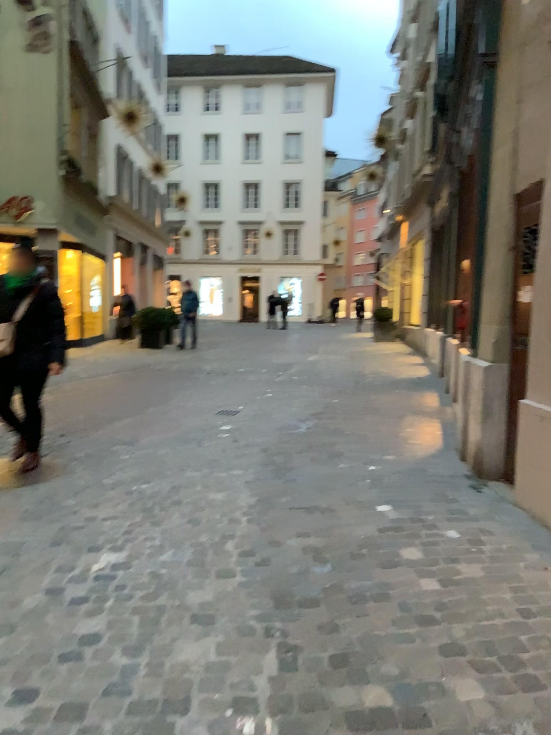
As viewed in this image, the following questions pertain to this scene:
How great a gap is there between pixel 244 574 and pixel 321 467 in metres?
1.75

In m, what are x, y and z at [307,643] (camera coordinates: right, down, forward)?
(0.12, 1.01, 2.18)

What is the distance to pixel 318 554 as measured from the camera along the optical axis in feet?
9.61

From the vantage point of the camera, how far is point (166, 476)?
4.23 m

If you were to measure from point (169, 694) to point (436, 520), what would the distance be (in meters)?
1.85

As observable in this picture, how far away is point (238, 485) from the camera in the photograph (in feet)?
13.2

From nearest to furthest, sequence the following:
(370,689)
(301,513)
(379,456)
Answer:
1. (370,689)
2. (301,513)
3. (379,456)

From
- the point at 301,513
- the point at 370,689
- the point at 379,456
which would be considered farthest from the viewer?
the point at 379,456

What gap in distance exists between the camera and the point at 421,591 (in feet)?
8.27

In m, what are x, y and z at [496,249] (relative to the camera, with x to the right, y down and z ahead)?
(1.44, -0.71, 3.95)

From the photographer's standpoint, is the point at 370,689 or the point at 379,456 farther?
the point at 379,456

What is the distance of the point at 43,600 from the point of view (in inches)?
100

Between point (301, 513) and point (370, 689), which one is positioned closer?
point (370, 689)

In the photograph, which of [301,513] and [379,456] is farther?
[379,456]

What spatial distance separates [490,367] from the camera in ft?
13.3

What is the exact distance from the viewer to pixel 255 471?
4363mm

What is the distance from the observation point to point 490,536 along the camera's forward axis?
305 cm

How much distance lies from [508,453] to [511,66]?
7.78ft

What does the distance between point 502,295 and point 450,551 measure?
1764mm

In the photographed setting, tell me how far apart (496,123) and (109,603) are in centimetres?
359

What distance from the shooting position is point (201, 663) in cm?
207

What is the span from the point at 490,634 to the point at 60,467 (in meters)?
3.27

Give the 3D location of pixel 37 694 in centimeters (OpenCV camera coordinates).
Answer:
(-75, 106, 192)
